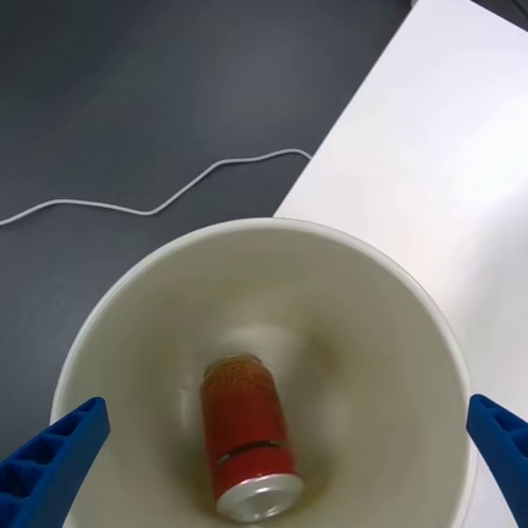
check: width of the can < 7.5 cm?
Yep.
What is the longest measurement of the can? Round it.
11 cm.
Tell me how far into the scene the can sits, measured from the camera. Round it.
29 cm.
